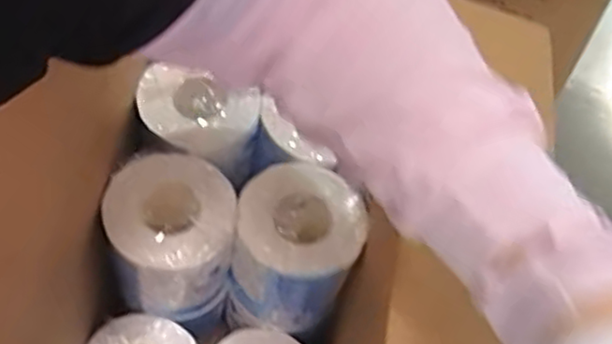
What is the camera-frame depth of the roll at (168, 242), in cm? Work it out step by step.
Edge pixels: (190, 155), (190, 331)
Actual size across the line of sight ≈ 14.3 cm
Size in the image = 331 - 155 = 176 px
Focal length ≈ 670 px
Distance = focal length · actual size / size in the image = 670 · 14.3 / 176 = 54.4 cm
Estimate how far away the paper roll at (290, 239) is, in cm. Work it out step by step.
Edge pixels: (298, 160), (299, 339)
Actual size across the line of sight ≈ 14.7 cm
Size in the image = √((299 - 298)² + (339 - 160)²) = 179 px
Distance = focal length · actual size / size in the image = 670 · 14.7 / 179 = 55.0 cm
